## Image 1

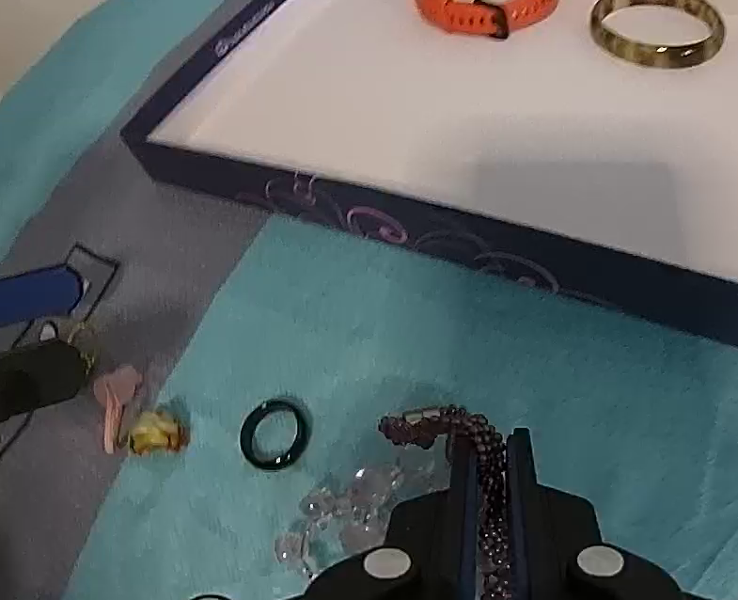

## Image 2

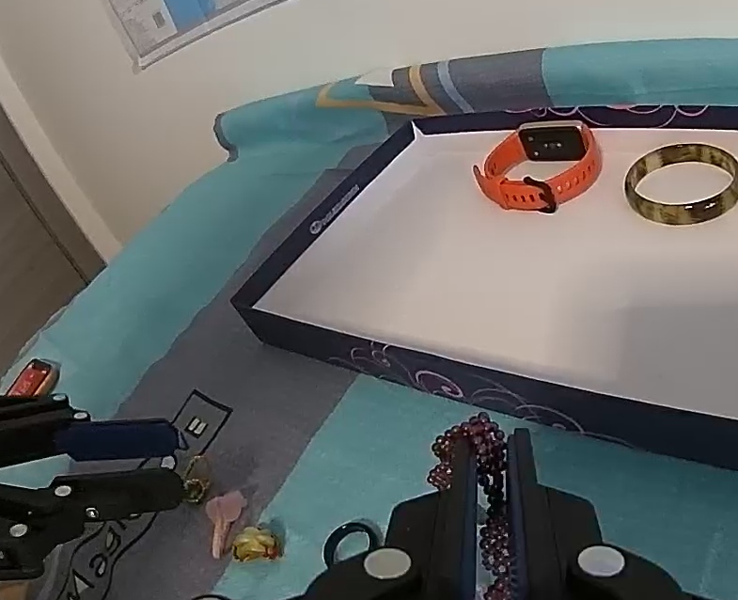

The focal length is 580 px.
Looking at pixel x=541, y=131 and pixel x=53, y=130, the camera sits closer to pixel x=541, y=131.
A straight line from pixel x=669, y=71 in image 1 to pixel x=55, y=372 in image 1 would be 24.5 cm long.
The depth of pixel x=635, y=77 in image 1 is 20.3 cm.
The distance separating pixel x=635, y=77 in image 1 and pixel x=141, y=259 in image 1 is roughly 21.8 cm.
